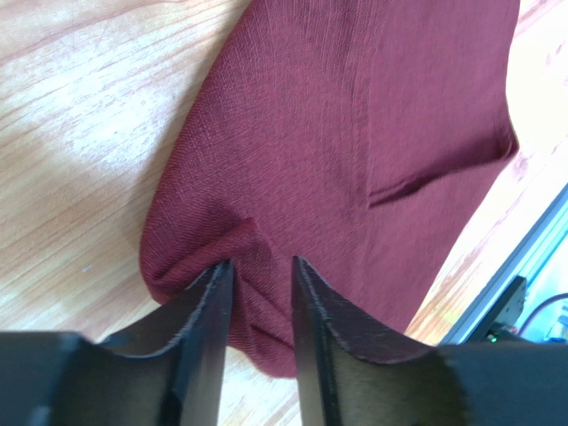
From this vantage point, how far off is the surface at <151, 171>, in millimetres? No need to be exact.
137 millimeters.
Would you say the napkin located at <341, 134> sits under 87 millimeters away from the camera? True or false?
False.
How far does the napkin located at <341, 134> sit from the surface at <17, 243>, in millimetres? No need to be exact.
146 millimeters.
